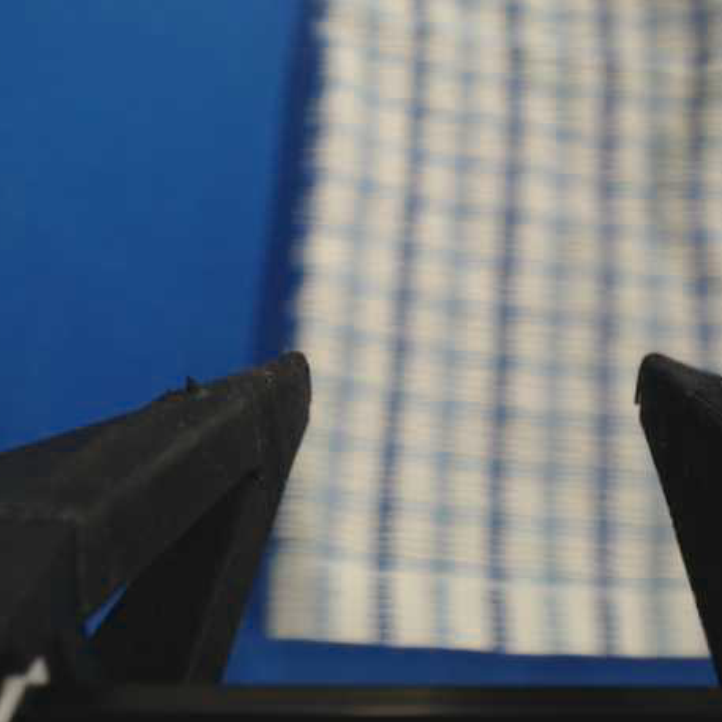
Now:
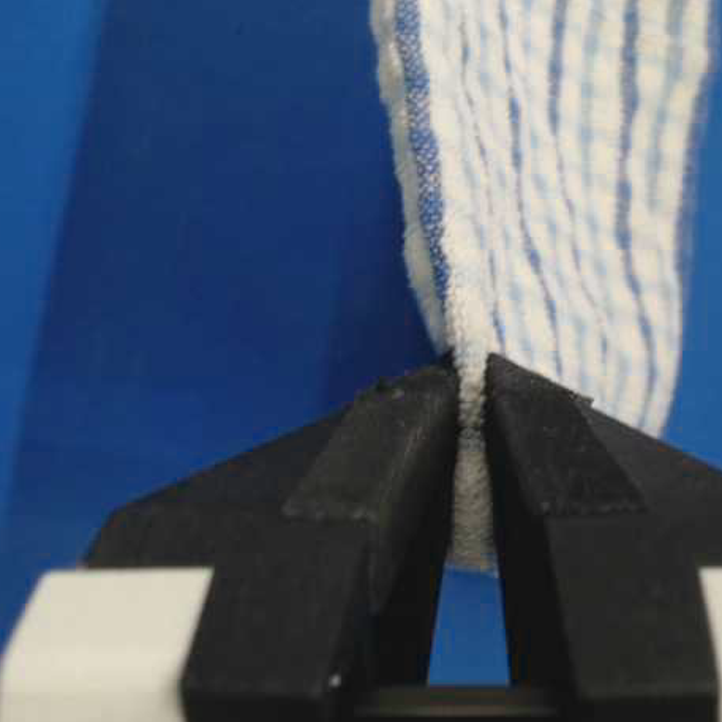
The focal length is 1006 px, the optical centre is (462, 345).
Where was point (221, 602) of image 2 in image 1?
on the gripper
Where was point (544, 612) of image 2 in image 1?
on the gripper
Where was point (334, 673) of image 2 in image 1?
on the gripper
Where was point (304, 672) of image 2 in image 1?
on the gripper
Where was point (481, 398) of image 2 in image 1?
moved
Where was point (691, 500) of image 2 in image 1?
on the gripper
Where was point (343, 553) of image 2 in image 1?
on the gripper
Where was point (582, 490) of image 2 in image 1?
on the gripper
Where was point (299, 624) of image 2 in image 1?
on the gripper
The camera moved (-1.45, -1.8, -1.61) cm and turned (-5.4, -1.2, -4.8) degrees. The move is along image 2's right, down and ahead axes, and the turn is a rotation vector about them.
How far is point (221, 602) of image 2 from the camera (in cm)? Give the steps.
In image 1: it moves with the camera, so can't triangulate
Depth by eye ≈ 8.0 cm
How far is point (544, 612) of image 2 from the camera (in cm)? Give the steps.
In image 1: it moves with the camera, so can't triangulate
Depth by eye ≈ 9.2 cm
